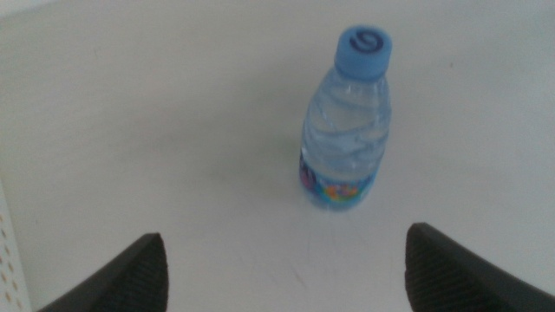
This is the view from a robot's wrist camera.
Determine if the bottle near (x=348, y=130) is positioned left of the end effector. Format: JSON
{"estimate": false}
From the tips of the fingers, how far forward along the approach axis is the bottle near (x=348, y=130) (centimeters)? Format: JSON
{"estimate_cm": 13.6}
